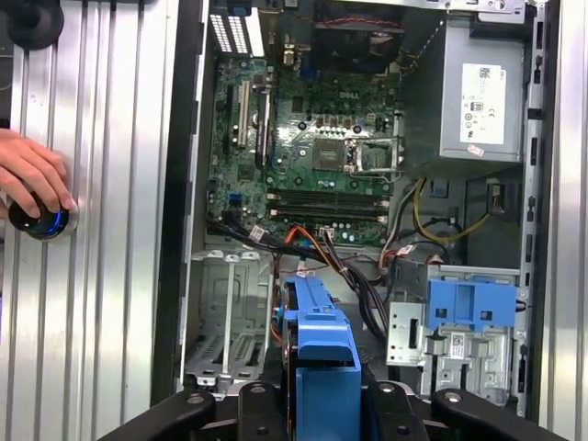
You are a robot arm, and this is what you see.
What's the z-distance of the blue carrier at <321, 339> from the camera? Measure in m.
0.123m or so.
checking depth order, point <548, 151> or point <202, 290> nearer the camera?
Point <548, 151> is in front.
Which is closest to the camera between point <74, 387> and point <491, 46>?
Should be point <491, 46>.
Estimate depth: point <516, 365>. Measure in m.
Somewhere near 0.338m.
